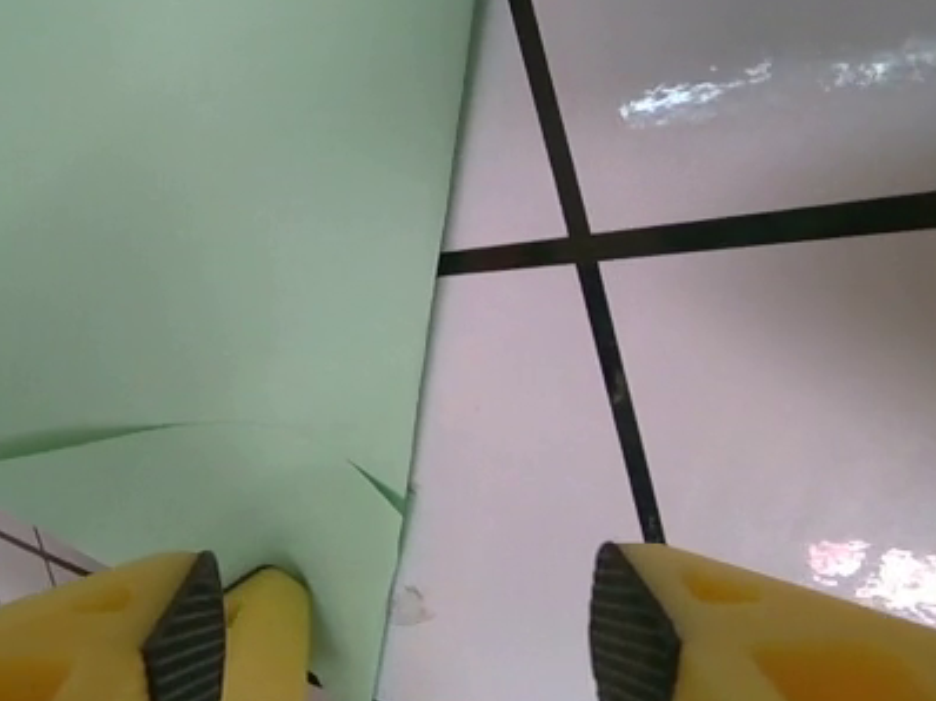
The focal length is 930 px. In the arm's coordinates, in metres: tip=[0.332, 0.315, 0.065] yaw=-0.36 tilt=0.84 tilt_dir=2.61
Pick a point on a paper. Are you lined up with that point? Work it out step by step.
Paper: at (212, 83)
Going straight down, the gripper lands at: (691, 414)
Error right in the picture ≈ -0.088 m
Error up in the picture ≈ 0.037 m
Picture right, in the arm's axes = (cos(yaw), sin(yaw)) = (cos(-0.36), sin(-0.36)) = (0.936, -0.352)
Picture up, in the arm's axes = (-sin(yaw), cos(yaw)) = (0.352, 0.936)
Move = error right * picture right + error up * picture up = -0.088 * (0.936, -0.352) + 0.037 * (0.352, 0.936) = (-0.069, 0.066) m
Target = tip + move = (0.332, 0.315) + (-0.069, 0.066) = (0.263, 0.381) m
Length of the move = sqrt((-0.069)^2 + 0.066^2) = 0.095 m
Lined up (within 0.02 m)? 0.095 >= 0.02, so no
